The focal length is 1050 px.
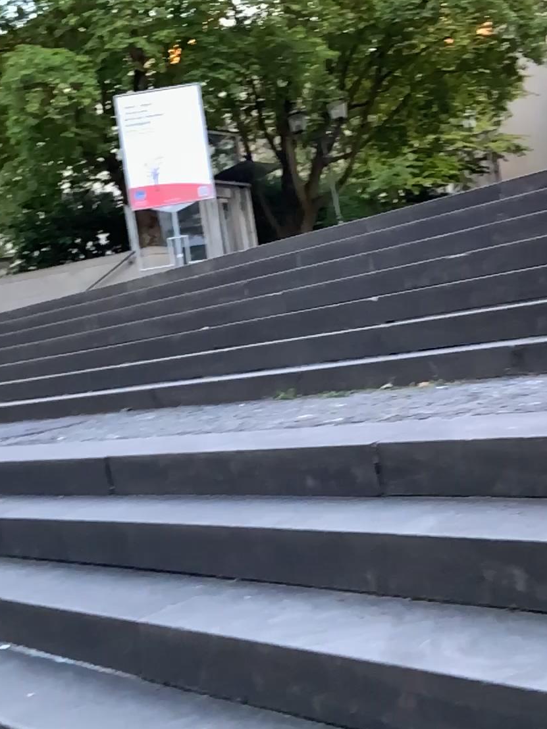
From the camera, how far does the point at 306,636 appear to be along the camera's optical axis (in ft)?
7.13

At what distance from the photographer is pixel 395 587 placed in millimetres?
2332

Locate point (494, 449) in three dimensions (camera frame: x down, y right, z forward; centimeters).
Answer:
(20, 53, 254)

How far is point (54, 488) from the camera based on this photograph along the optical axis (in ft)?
13.0

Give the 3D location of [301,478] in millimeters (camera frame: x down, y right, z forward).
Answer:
(320, 79, 2983)

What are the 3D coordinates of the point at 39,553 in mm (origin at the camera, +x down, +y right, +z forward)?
(621, -773, 3532)

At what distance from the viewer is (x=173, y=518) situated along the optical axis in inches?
122

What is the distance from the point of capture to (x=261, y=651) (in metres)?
2.22

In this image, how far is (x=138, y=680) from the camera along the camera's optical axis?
255 cm

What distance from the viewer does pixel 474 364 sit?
4.45 meters

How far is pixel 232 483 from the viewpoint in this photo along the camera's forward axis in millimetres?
3205

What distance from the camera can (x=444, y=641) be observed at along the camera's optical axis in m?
1.93
